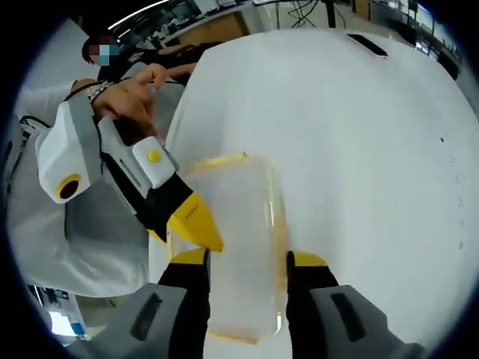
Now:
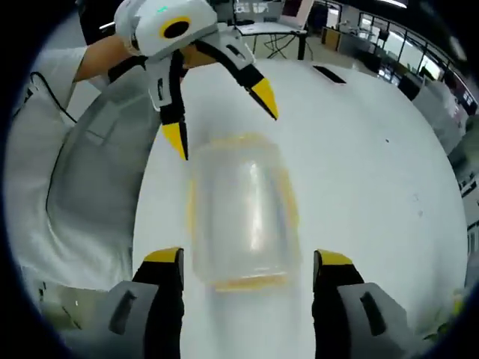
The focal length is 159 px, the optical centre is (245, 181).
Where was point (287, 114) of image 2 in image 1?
[318, 99]
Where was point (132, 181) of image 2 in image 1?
hidden
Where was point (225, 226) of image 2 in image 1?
[233, 250]
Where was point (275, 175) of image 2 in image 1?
[298, 191]
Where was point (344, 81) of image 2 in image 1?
[386, 53]
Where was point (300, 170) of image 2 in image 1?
[331, 185]
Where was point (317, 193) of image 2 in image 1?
[349, 218]
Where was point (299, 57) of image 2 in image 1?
[331, 25]
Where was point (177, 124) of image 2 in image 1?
moved
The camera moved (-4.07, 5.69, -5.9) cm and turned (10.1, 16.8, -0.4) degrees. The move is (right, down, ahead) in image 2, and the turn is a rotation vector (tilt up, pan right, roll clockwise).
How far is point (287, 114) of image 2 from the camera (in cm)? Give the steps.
Same point in image 1: (318, 99)
Lens distortion: too large to triangulate
Depth by eye ≈ 32.7 cm
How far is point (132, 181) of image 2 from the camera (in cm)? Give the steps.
Same point in image 1: hidden, so can't triangulate
Depth by eye ≈ 27.4 cm
